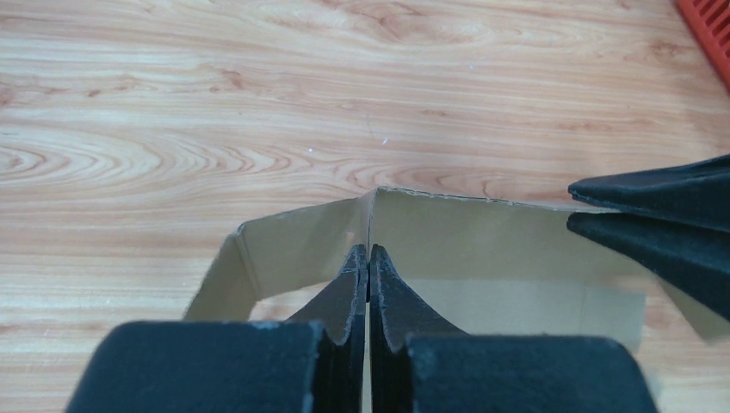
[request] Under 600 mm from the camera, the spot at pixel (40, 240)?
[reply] yes
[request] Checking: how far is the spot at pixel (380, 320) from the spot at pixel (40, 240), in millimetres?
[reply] Approximately 300 mm.
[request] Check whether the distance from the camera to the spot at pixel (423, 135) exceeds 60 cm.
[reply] no
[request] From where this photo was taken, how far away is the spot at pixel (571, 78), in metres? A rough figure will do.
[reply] 0.38 m or so.
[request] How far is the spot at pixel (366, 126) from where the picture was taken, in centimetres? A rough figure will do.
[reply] The spot at pixel (366, 126) sits about 33 cm away.
